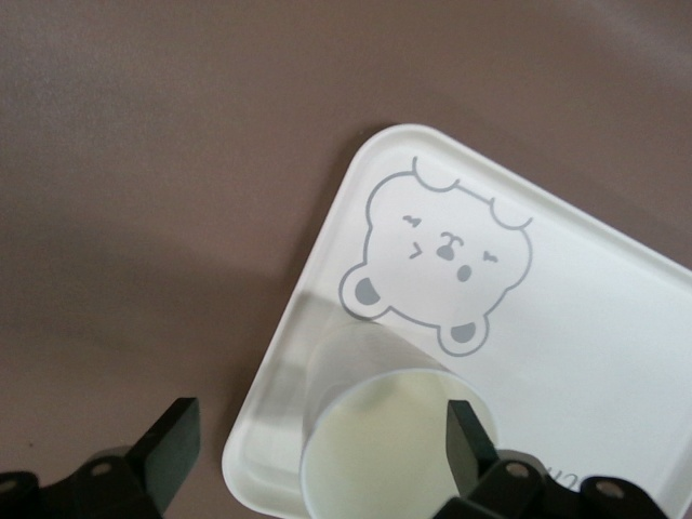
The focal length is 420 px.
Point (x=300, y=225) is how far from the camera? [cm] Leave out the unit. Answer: 21.5
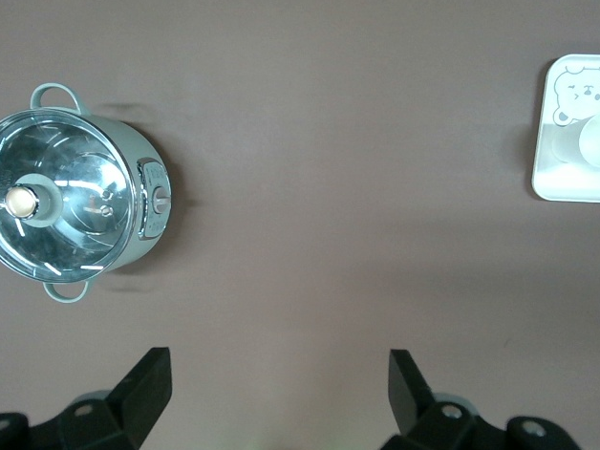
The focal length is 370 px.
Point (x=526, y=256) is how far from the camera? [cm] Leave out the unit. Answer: 61.0
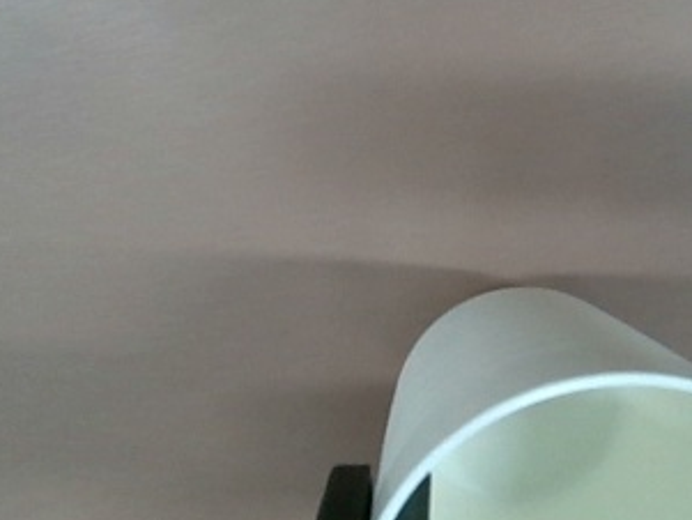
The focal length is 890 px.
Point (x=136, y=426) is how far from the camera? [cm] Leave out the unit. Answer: 23.0
